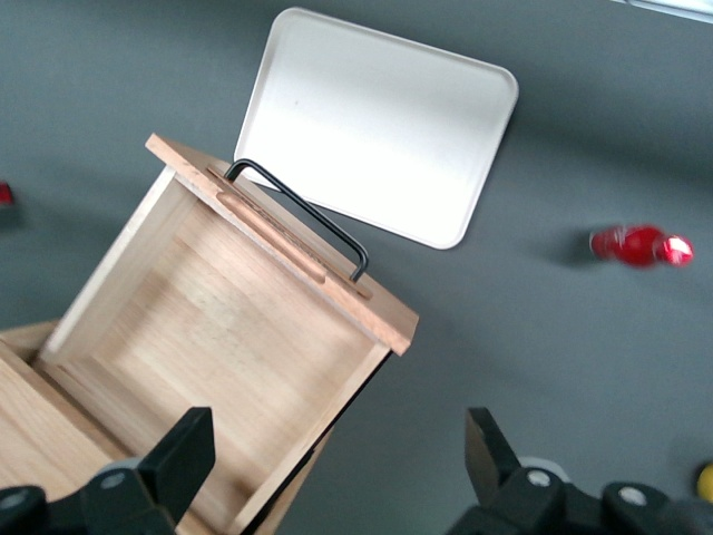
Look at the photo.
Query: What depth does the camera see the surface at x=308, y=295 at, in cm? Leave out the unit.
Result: 46.6
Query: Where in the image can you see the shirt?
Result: not visible
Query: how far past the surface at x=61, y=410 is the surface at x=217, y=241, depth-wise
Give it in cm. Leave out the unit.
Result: 8.0
